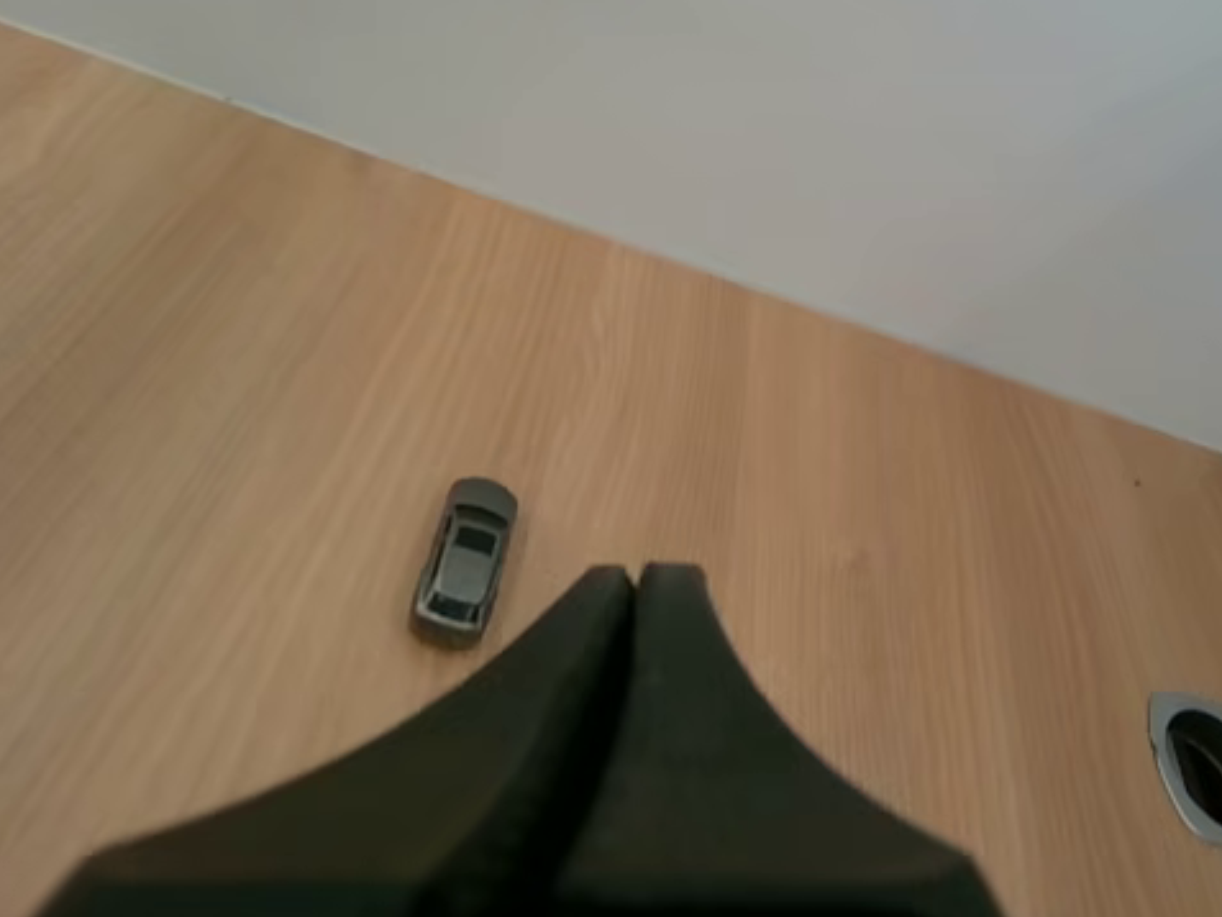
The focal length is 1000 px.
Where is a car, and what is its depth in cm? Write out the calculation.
Pixel: (459, 577)
Edges: (432, 552), (501, 572)
Apparent size = √((501 − 432)² + (572 − 552)²) = 72 px
Real size ≈ 2.4 cm
Distance from the camera = focal length × real size / apparent size = 1000 × 2.4 / 72 = 33.3 cm
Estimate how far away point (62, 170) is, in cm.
41.6
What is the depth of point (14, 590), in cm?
29.6
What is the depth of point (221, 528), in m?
0.334
